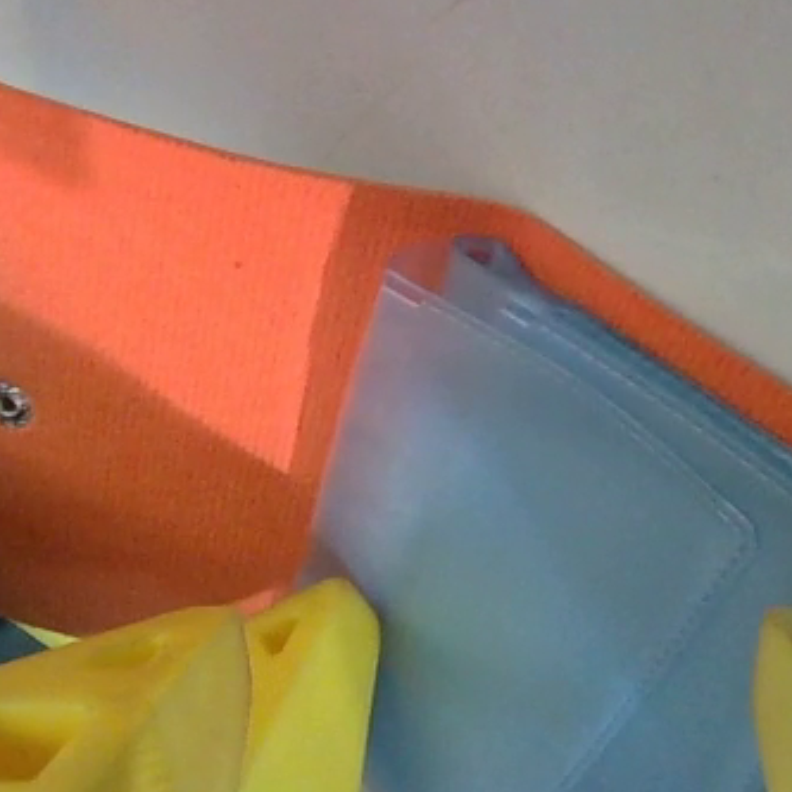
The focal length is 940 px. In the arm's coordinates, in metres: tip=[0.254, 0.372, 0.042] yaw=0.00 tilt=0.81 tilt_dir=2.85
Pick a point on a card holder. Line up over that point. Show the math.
Card holder: at (569, 533)
Going straight down, the gripper lands at: (635, 573)
Error right in the image ≈ -0.010 m
Error up in the image ≈ 0.001 m
Image right, in the arm's axes = (cos(yaw), sin(yaw)) = (cos(0.00), sin(0.00)) = (1.000, 0.000)
Image up, in the arm's axes = (-sin(yaw), cos(yaw)) = (0.000, 1.000)
Move = error right · image right + error up · image up = -0.010 · (1.000, 0.000) + 0.001 · (0.000, 1.000) = (-0.010, 0.001) m
New position = tip + move = (0.254, 0.372) + (-0.010, 0.001) = (0.244, 0.373) m
Distance to move = √((-0.010)² + 0.001²) = 0.010 m
Lined up before the move (within 0.02 m)? 0.010 < 0.02, so yes
